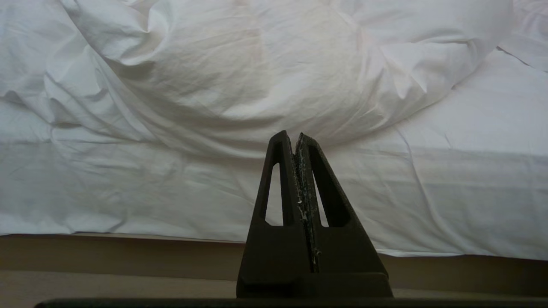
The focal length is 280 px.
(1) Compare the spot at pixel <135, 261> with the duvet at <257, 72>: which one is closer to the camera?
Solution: The duvet at <257, 72> is closer.
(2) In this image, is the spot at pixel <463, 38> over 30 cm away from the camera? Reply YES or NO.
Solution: YES
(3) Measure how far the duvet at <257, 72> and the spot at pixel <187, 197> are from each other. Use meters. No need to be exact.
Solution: Best guess: 0.28 m.
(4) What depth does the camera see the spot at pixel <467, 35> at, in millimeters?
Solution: Approximately 447 mm.
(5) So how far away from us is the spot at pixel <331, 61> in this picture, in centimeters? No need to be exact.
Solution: 34 cm or so.
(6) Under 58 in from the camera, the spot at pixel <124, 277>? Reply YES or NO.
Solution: YES
